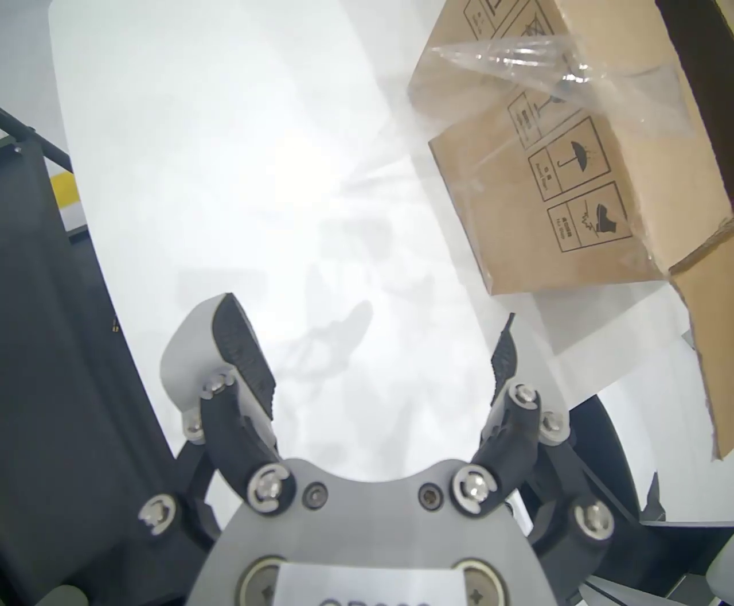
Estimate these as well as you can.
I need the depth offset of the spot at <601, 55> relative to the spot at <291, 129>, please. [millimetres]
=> -118
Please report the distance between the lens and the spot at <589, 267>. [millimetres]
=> 177
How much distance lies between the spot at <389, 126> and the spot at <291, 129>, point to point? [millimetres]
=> 97
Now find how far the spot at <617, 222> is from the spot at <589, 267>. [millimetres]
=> 36
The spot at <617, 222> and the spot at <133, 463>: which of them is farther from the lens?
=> spot at <133, 463>
